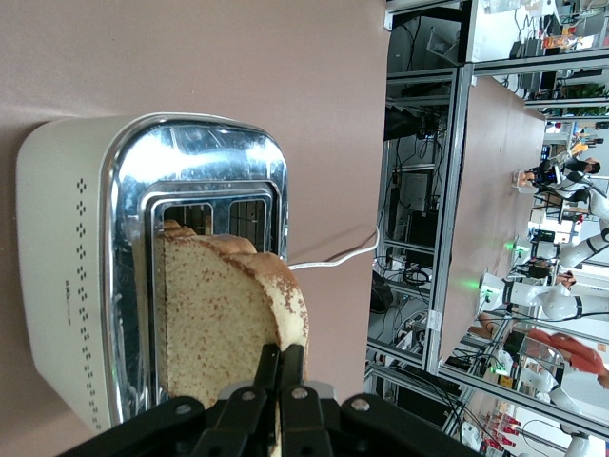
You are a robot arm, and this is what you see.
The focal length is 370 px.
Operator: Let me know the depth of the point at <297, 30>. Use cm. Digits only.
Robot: 53.6
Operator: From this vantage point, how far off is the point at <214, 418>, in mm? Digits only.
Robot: 112
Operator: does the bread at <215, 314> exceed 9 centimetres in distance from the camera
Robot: yes
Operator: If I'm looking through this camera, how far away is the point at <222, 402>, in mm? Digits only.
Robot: 119
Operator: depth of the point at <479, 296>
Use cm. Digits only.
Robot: 188.8
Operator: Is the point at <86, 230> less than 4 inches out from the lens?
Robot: no
